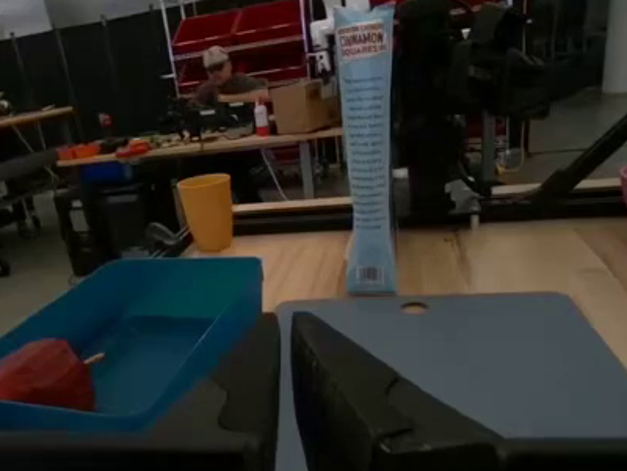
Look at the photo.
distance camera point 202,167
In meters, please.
3.25
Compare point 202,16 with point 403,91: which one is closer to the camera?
point 403,91
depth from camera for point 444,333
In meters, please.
0.46
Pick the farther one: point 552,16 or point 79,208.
point 552,16
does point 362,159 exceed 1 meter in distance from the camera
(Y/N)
N
